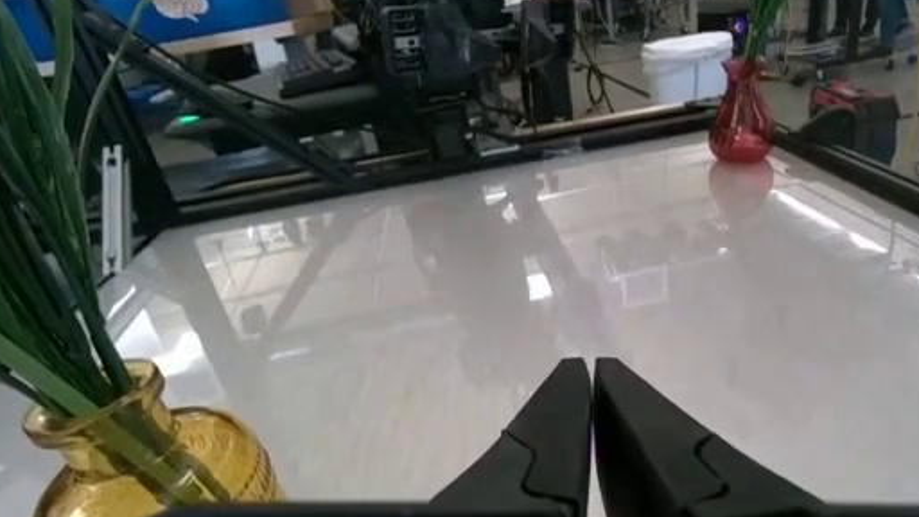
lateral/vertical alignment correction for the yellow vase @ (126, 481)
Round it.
Left: 13 cm, then down: 5 cm.
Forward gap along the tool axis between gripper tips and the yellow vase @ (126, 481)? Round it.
4 cm.
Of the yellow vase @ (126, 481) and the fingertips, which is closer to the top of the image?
The fingertips.
